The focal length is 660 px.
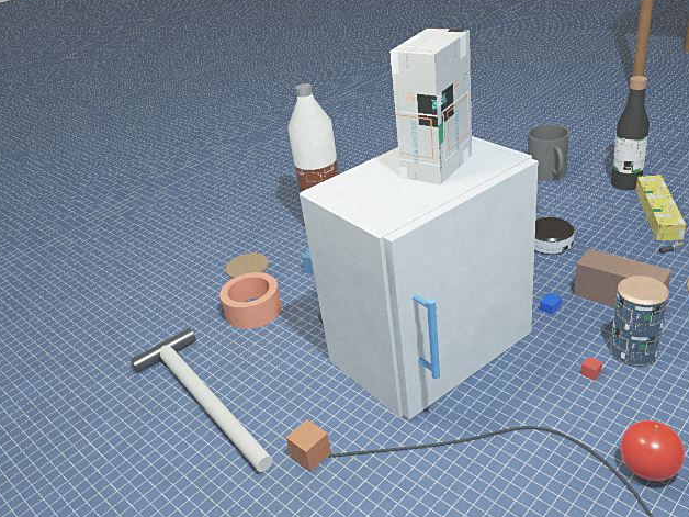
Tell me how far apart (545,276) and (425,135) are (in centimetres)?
46.7

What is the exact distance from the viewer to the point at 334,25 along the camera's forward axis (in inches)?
110.56

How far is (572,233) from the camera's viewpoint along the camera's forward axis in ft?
4.024

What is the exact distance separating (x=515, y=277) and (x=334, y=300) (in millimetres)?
268

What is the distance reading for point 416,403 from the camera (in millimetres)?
936

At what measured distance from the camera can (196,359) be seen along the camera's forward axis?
3.647 feet

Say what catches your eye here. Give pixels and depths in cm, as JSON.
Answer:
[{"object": "can", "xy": [639, 319], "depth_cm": 92.7}, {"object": "box", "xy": [659, 209], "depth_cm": 125.3}, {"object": "block", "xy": [591, 368], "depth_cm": 95.6}, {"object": "bottle", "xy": [631, 137], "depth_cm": 132.7}]

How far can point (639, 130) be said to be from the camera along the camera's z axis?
1.315m

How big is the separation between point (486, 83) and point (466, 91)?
1211mm

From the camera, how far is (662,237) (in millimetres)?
1224

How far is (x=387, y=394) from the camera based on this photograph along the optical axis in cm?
94.8

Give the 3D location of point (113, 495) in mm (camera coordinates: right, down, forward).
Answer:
(-316, 324, 898)

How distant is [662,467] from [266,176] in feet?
3.771

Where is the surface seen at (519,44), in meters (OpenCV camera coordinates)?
(0.607, -0.743, 2.282)

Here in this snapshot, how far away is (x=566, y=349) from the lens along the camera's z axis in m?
1.023

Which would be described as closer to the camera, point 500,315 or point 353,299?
point 353,299

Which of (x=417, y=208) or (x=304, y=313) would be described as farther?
(x=304, y=313)
